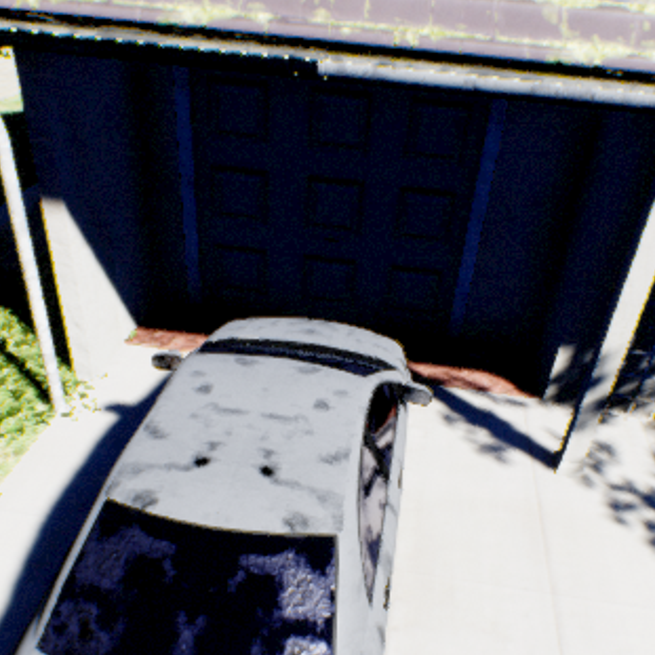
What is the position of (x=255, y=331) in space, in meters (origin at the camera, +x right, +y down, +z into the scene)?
(-0.65, 0.09, 6.20)

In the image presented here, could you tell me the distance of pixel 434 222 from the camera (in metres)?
8.02

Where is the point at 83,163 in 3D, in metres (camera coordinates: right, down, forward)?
(-2.27, -1.46, 6.65)

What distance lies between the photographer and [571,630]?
468cm

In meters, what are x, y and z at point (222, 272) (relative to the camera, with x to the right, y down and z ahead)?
(-1.32, -0.61, 8.71)

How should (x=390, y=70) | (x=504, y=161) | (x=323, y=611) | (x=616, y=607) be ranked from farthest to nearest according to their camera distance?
(x=504, y=161)
(x=616, y=607)
(x=390, y=70)
(x=323, y=611)

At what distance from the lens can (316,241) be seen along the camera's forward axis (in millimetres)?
8337

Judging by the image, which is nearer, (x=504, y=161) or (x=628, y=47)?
(x=628, y=47)

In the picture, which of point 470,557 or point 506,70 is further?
point 470,557

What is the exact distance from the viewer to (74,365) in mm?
7145

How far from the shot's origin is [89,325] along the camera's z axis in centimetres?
700

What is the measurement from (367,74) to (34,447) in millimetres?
4305

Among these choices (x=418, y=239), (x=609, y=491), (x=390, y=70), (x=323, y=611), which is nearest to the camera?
(x=323, y=611)

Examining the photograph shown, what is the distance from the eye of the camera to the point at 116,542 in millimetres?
3354

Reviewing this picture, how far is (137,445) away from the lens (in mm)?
3852

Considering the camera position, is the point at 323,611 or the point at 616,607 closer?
the point at 323,611

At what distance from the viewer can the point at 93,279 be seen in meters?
7.03

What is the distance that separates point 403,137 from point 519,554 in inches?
180

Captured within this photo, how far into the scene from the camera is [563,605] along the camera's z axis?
489 centimetres

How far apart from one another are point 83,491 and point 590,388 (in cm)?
449

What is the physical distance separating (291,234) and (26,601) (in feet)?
16.8

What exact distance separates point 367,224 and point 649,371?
351cm

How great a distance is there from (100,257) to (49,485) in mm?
2491
